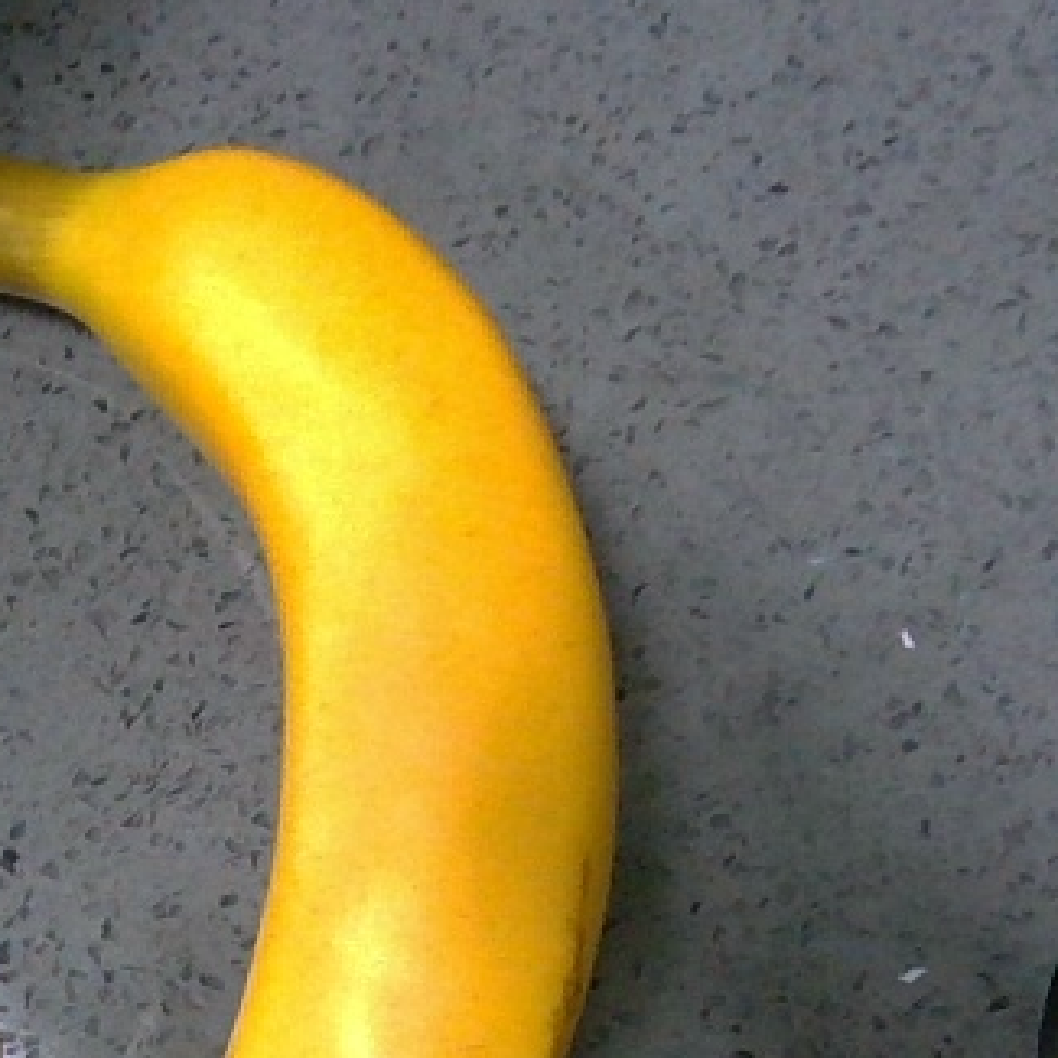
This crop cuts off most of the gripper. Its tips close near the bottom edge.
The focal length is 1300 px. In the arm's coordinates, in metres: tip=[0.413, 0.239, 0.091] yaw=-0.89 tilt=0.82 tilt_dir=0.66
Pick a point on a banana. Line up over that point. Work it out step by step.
Banana: at (411, 737)
Going straight down, the gripper lands at: (447, 1028)
Gap right in the image ≈ -0.004 m
Gap up in the image ≈ 0.029 m
Image right, in the arm's axes = (cos(yaw), sin(yaw)) = (cos(-0.89), sin(-0.89)) = (0.629, -0.777)
Image up, in the arm's axes = (-sin(yaw), cos(yaw)) = (0.777, 0.629)
Move = gap right * image right + gap up * image up = -0.004 * (0.629, -0.777) + 0.029 * (0.777, 0.629) = (0.020, 0.021) m
Target = tip + move = (0.413, 0.239) + (0.020, 0.021) = (0.433, 0.260) m
Distance to move = sqrt(0.020^2 + 0.021^2) = 0.029 m
Lined up already (within 0.02 m)? 0.029 >= 0.02, so no
